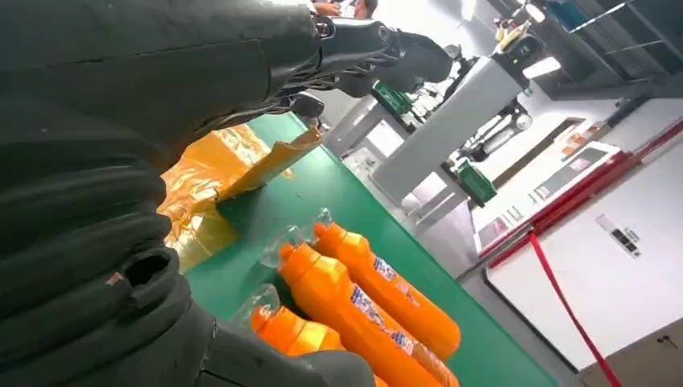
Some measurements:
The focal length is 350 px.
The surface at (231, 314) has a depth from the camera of 36.1 centimetres.
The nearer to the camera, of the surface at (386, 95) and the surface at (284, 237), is the surface at (284, 237).
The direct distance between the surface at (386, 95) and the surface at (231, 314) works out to 238.0 centimetres.
